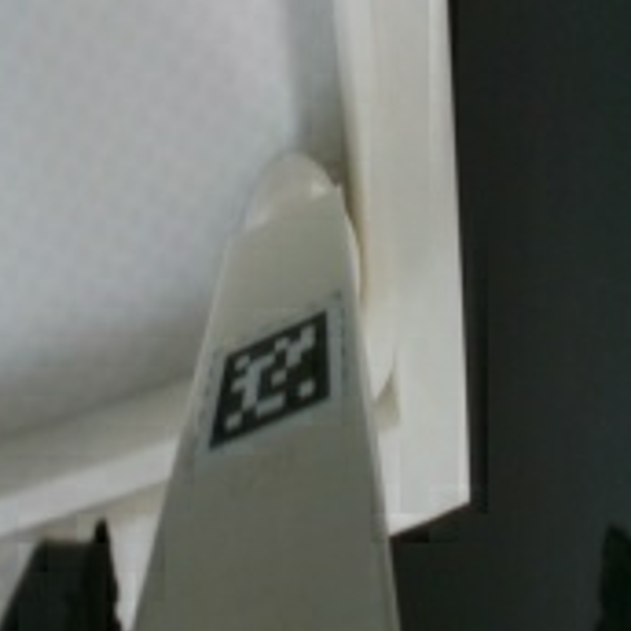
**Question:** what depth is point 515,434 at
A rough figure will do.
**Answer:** 21 centimetres.

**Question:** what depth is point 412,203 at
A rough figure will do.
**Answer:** 16 centimetres.

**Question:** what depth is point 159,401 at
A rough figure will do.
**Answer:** 18 centimetres.

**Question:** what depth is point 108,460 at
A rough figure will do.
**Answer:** 17 centimetres.

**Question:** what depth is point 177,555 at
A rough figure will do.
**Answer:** 7 centimetres.

